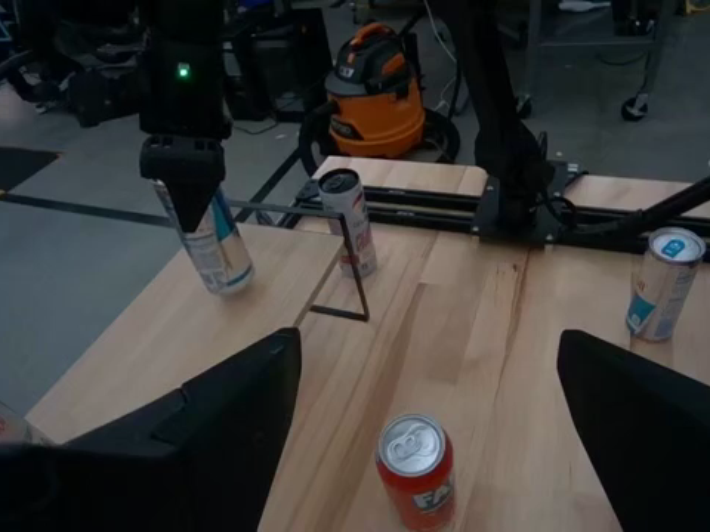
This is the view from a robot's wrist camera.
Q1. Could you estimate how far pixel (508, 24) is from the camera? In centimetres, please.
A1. About 331.3 cm.

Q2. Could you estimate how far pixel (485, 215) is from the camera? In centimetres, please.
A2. About 73.0 cm.

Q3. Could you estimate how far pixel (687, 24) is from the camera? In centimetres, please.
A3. About 329.7 cm.

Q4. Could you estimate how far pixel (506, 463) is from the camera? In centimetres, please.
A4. About 47.5 cm.

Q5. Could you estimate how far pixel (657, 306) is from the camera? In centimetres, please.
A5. About 50.1 cm.

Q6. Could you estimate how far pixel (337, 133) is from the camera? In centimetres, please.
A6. About 249.1 cm.

